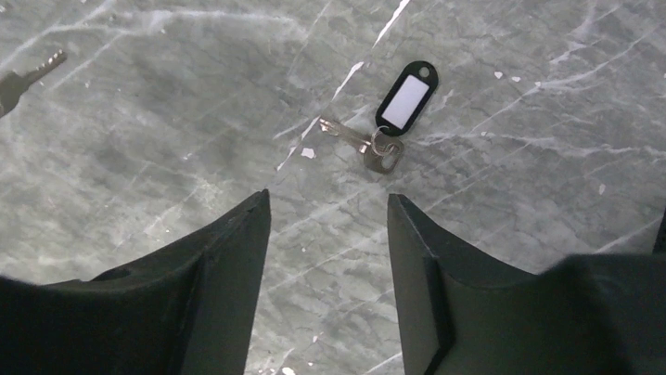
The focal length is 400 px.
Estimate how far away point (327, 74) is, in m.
0.240
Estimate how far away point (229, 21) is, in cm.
23.9
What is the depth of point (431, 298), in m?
0.070
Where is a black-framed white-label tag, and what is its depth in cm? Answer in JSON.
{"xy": [415, 84], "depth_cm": 23.6}
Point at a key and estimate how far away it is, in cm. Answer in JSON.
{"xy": [0, 94], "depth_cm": 24.8}
